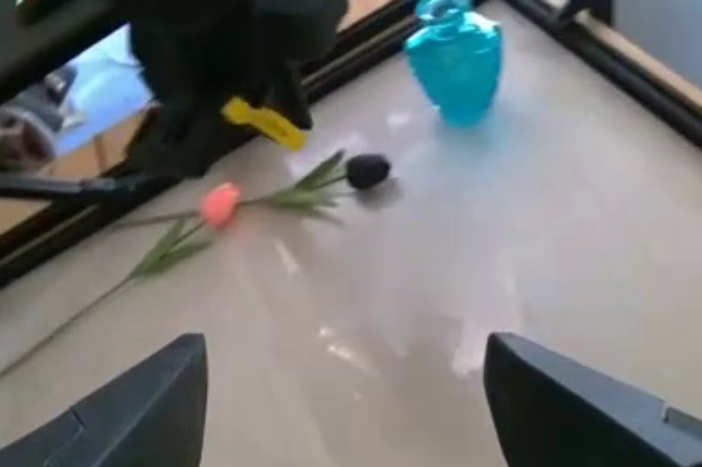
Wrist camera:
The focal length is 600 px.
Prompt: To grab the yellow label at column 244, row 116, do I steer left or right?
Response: Left

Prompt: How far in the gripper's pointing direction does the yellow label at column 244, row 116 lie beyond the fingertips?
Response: Approximately 246 mm

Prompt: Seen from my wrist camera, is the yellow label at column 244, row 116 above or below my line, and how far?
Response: Up: 12 mm

